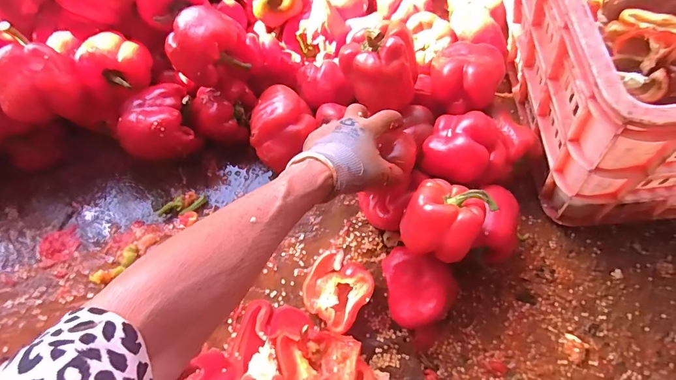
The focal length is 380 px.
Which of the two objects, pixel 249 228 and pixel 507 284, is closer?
pixel 249 228

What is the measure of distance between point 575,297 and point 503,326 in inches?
4.13

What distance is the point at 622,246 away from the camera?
1.710 ft

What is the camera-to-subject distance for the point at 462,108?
522 millimetres

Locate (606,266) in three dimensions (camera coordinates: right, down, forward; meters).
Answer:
(0.364, 0.104, 0.511)

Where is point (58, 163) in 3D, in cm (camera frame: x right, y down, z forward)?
(-43.2, -4.1, 58.3)

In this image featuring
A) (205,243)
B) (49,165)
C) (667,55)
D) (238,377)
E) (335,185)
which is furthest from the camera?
(49,165)

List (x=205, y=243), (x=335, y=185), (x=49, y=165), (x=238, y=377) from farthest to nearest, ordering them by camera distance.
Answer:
(x=49, y=165) > (x=238, y=377) > (x=335, y=185) > (x=205, y=243)

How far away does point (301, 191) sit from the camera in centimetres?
31.7

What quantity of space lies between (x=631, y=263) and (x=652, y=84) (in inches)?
9.35

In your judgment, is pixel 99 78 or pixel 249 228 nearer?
pixel 249 228

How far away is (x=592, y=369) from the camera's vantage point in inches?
18.18

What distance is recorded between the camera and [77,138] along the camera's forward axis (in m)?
0.583

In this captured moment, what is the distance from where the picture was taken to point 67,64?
469mm

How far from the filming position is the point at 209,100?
0.533 metres

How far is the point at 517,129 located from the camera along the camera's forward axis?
50.1 centimetres

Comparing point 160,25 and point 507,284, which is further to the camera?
point 160,25

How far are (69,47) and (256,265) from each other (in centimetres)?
46.0

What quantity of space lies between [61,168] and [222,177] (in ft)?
0.835

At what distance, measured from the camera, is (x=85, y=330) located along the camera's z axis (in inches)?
7.75

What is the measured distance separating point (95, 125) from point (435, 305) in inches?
20.39

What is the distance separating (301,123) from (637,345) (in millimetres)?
513

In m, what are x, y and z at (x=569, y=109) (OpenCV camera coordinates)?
(0.246, -0.085, 0.400)
